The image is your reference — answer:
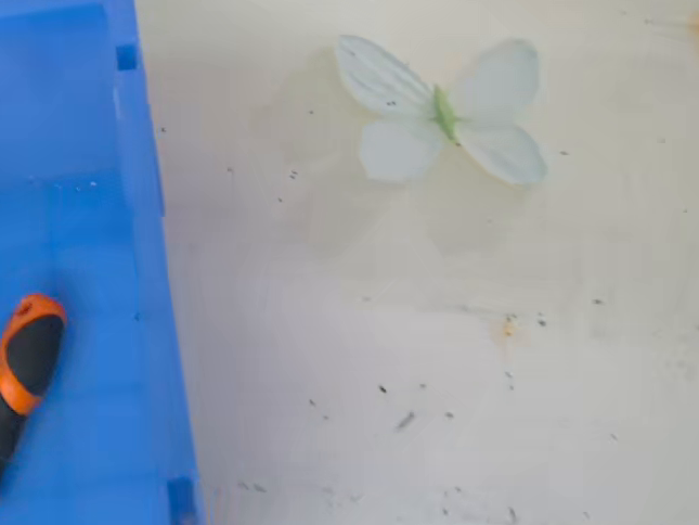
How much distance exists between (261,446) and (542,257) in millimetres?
149

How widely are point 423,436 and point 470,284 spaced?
6.7 centimetres

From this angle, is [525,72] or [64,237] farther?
[525,72]

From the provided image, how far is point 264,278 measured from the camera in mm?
331

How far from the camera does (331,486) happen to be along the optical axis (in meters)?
0.31

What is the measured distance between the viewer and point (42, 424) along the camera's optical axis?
0.960ft

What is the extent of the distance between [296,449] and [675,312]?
173 millimetres

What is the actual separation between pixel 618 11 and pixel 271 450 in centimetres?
27.7

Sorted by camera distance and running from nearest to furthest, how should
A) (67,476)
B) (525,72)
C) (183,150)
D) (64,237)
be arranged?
(67,476) < (64,237) < (183,150) < (525,72)

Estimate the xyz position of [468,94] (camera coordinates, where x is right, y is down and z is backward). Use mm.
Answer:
(55, -79, -380)

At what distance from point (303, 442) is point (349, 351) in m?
0.04

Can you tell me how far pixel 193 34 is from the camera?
1.209 ft

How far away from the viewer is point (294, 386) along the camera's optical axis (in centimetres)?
31.8

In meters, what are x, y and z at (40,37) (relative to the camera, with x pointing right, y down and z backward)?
(-0.115, -0.077, -0.246)

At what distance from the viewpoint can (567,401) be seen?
337 mm

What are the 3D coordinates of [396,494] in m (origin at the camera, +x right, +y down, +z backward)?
(0.014, 0.083, -0.312)

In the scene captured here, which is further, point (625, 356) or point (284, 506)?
point (625, 356)

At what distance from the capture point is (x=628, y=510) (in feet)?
1.07

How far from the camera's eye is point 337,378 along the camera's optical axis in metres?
0.32

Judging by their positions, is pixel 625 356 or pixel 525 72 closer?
pixel 625 356

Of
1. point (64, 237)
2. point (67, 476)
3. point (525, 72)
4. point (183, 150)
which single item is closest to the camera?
point (67, 476)

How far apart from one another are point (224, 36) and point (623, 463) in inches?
9.89

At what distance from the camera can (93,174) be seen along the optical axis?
0.33 m
